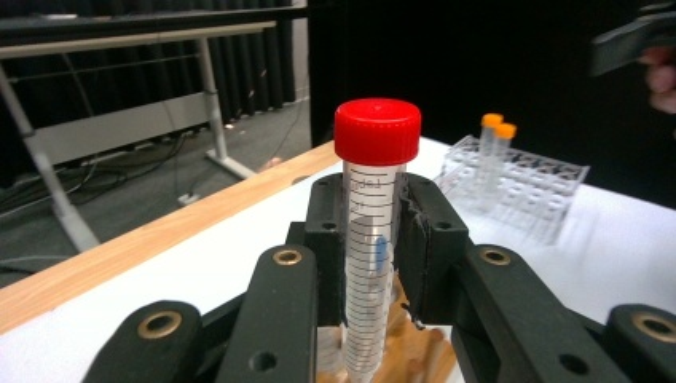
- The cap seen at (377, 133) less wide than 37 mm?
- Yes
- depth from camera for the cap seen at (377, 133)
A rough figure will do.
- 71 mm
